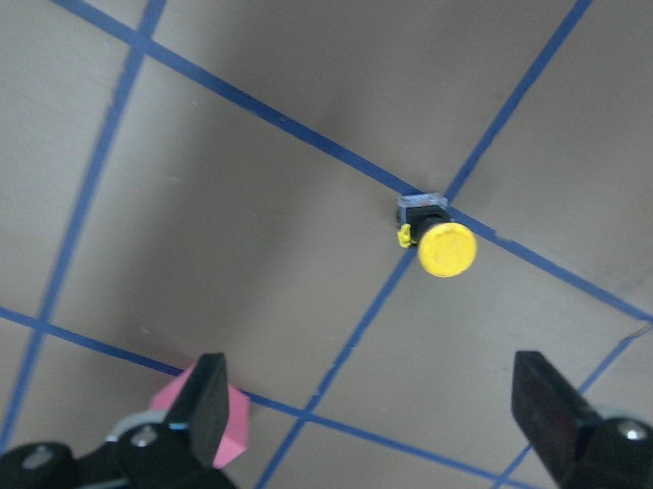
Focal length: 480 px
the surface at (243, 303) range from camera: 39.4 cm
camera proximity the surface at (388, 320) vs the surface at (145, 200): the surface at (145, 200)
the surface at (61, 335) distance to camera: 39.0 cm
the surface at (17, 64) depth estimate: 30.0 cm
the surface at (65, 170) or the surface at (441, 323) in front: the surface at (65, 170)
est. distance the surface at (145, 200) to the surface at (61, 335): 14.3 cm
